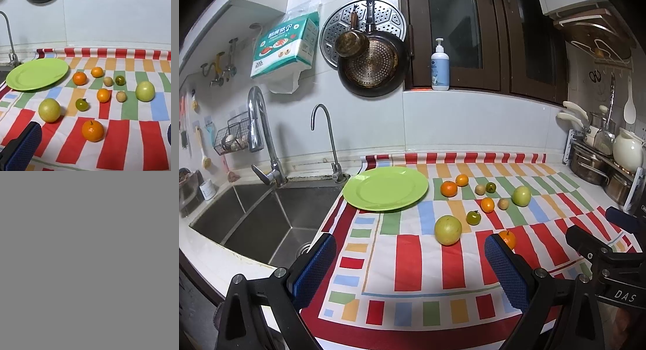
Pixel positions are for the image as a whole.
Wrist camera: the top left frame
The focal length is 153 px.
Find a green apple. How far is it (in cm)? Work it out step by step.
Position in the image: (144, 91)
Endpoints: (145, 80), (145, 102)
Size in the image = 102 - 80 = 22 px
True size ≈ 5.1 cm
Depth = focal length × true size / size in the image = 153 × 5.1 / 22 = 35.5 cm
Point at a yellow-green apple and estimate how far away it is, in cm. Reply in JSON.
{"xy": [49, 109], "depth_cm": 28.7}
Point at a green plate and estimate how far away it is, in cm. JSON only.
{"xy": [37, 73], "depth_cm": 49.5}
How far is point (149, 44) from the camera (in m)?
0.589
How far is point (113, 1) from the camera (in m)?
0.521
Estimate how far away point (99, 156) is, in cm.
23.5
